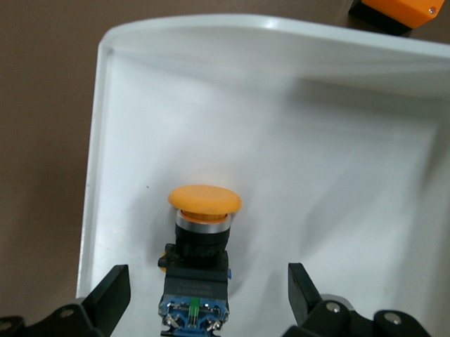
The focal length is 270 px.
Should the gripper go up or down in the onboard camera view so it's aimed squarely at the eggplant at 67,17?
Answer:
Eggplant not found.
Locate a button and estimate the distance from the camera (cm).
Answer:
202,242, 14.8 cm
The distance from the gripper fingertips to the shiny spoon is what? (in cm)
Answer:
Shiny spoon not found.
